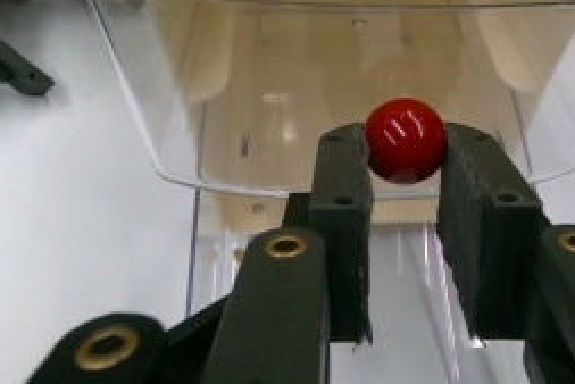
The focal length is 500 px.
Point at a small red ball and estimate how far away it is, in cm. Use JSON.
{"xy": [403, 123], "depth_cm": 9.7}
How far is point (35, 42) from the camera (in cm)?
32.9
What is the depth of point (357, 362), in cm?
21.0
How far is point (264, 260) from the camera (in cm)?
6.6
